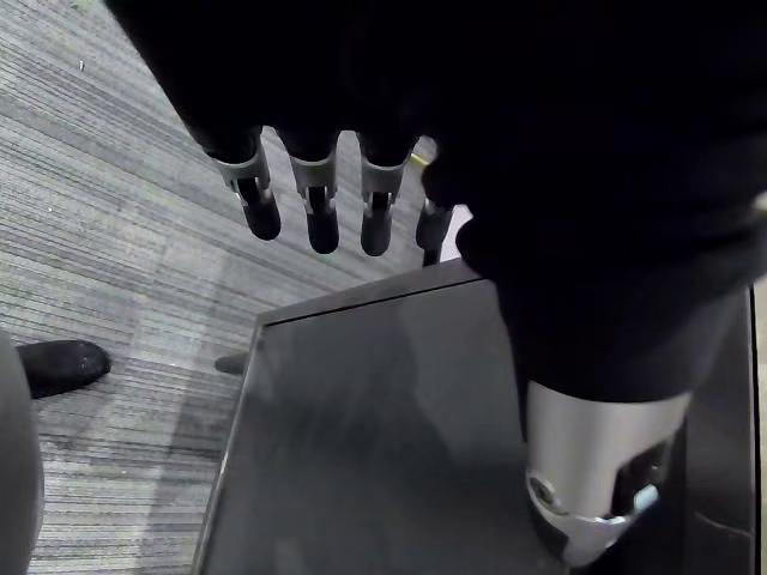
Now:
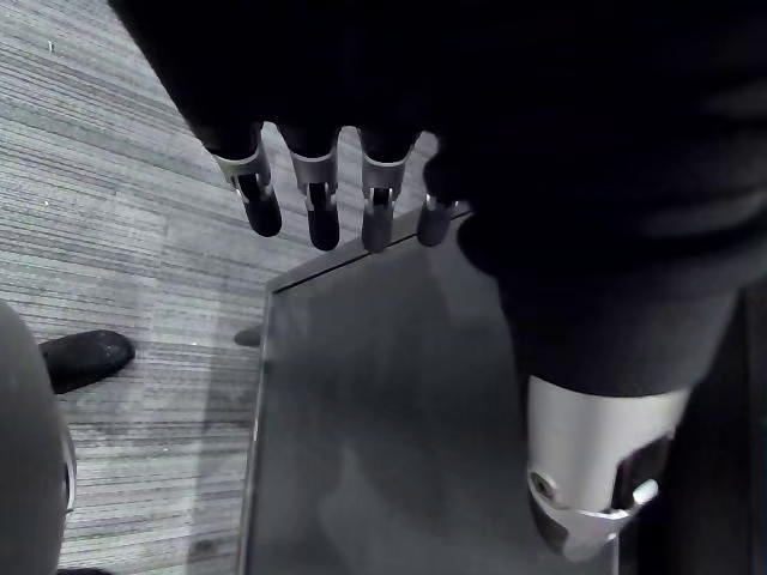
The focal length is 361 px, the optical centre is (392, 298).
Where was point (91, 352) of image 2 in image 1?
[66, 361]
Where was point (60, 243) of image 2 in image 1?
[56, 250]
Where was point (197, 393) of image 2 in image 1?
[167, 415]
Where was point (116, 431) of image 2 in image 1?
[76, 447]
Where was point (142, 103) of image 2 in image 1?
[161, 130]
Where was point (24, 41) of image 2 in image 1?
[57, 57]
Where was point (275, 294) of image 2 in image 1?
[265, 327]
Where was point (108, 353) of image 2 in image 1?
[83, 365]
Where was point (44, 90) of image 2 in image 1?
[68, 104]
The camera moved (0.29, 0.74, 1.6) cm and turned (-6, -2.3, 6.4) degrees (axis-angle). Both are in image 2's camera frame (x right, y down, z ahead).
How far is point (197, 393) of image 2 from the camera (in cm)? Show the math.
In image 1: (167, 415)
Lens distortion: small
Without the rotation = (167, 415) rotated by (6, 2.3, -6.4) degrees = (205, 394)
Disparity in x = 205 - 197 = 8 px, too small to triangulate
Estimated depth: about 56.4 cm
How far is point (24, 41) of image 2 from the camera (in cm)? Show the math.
In image 1: (57, 57)
Lens distortion: too large to triangulate
Estimated depth: about 48.0 cm
